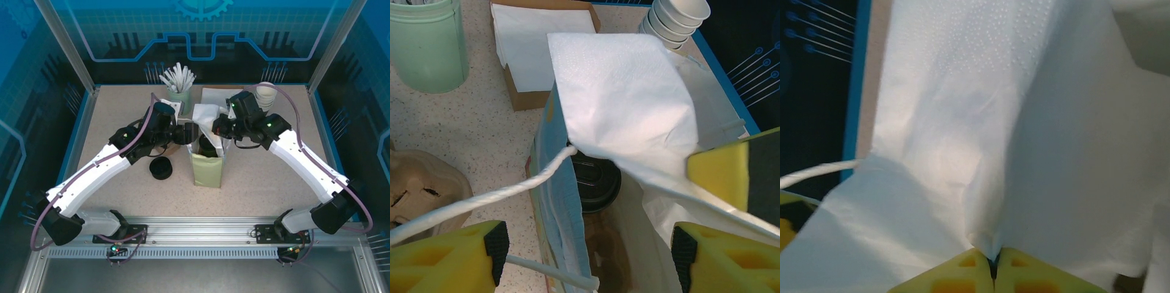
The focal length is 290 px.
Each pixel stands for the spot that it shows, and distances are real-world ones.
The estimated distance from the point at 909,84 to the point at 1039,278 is 0.101 m.
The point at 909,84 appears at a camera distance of 0.135 m.
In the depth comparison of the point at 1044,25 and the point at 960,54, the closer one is the point at 1044,25.
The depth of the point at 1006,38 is 0.105 m.
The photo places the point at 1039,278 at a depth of 0.068 m.
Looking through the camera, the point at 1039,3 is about 0.099 m away.
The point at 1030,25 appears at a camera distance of 0.100 m.
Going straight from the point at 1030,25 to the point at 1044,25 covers 0.005 m.
